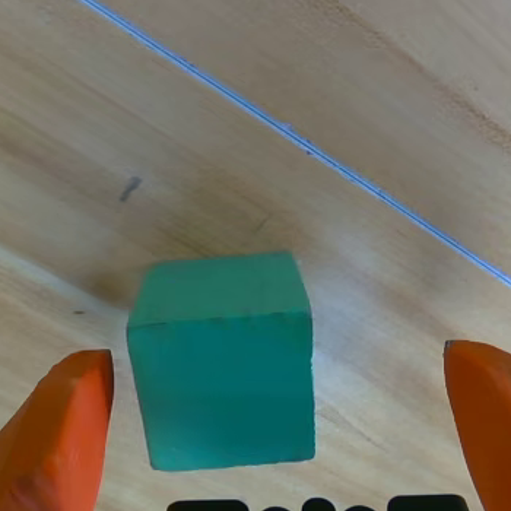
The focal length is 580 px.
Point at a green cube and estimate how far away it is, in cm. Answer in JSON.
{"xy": [221, 330], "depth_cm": 12.4}
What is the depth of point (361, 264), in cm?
16.0
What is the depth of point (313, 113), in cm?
14.2
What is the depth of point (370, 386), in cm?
17.8
